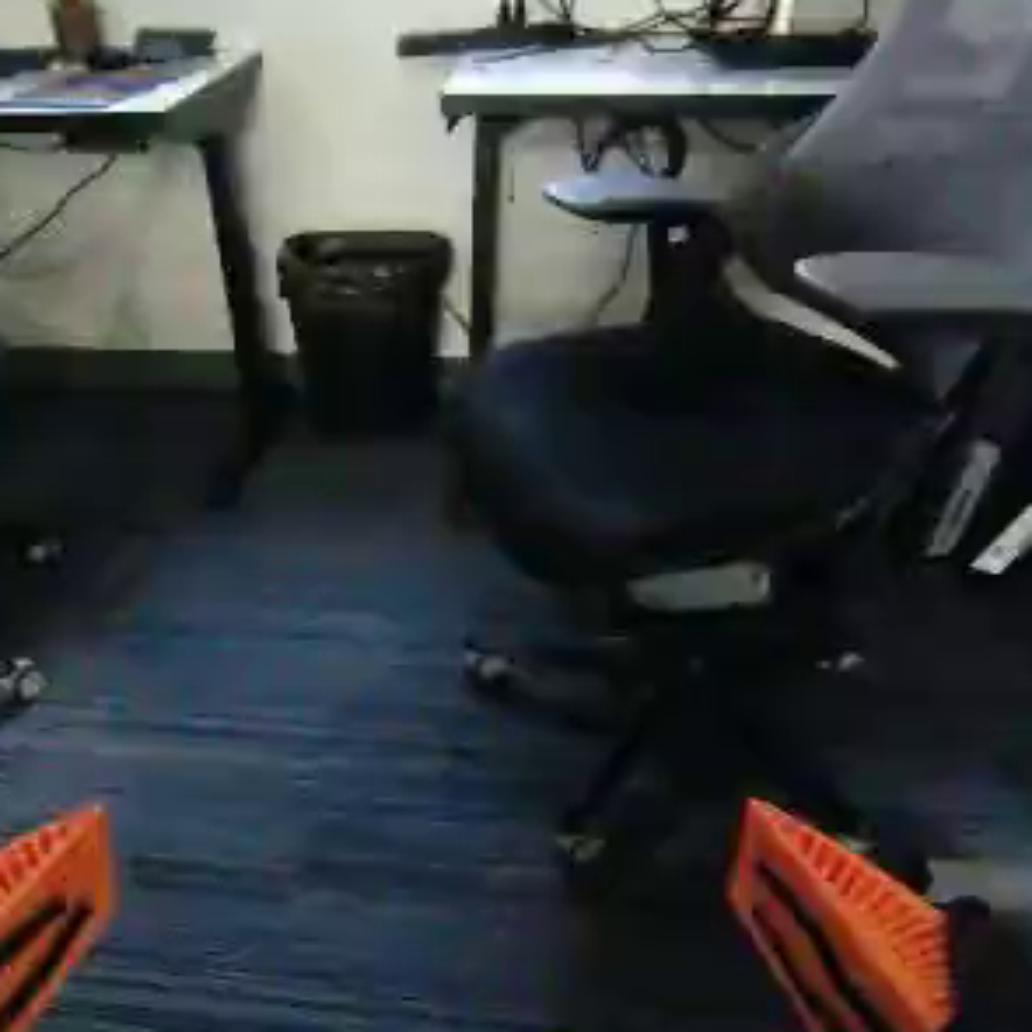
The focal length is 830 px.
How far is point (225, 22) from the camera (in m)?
1.646
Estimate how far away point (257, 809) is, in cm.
118.6
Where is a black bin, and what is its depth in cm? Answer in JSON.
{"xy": [362, 288], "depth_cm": 174.1}
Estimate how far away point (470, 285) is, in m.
1.815
